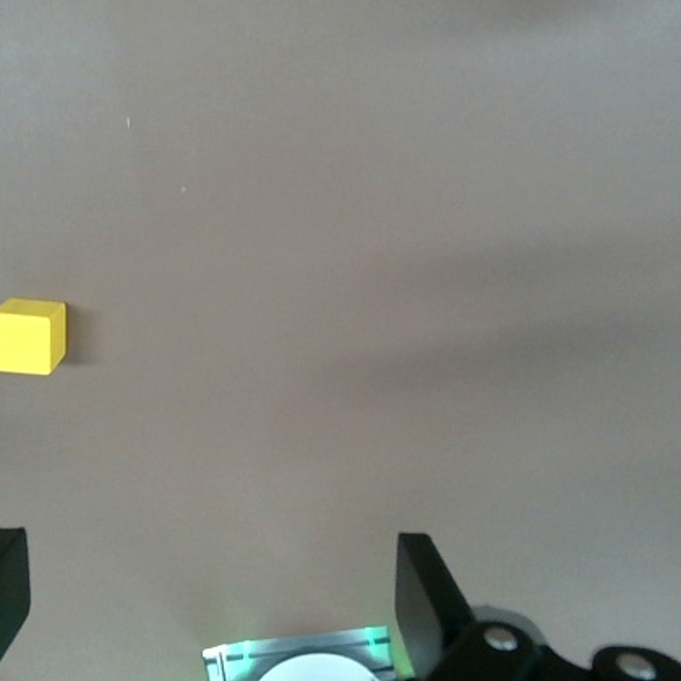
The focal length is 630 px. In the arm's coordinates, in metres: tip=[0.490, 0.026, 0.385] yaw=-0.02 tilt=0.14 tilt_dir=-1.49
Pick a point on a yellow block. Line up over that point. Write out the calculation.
Yellow block: at (26, 326)
Where the gripper would land: (236, 274)
Offset right in the image ≈ -0.165 m
Offset up in the image ≈ -0.029 m
Image right, in the arm's axes = (cos(yaw), sin(yaw)) = (cos(-0.02), sin(-0.02)) = (1.000, -0.020)
Image up, in the arm's axes = (-sin(yaw), cos(yaw)) = (0.020, 1.000)
Move = offset right · image right + offset up · image up = -0.165 · (1.000, -0.020) + (-0.029) · (0.020, 1.000) = (-0.166, -0.026) m
Target = tip + move = (0.490, 0.026) + (-0.166, -0.026) = (0.324, 0.000) m
Distance to move = √((-0.166)² + (-0.026)²) = 0.168 m
Lined up already (within 0.02 m)? 0.168 ≥ 0.02, so no
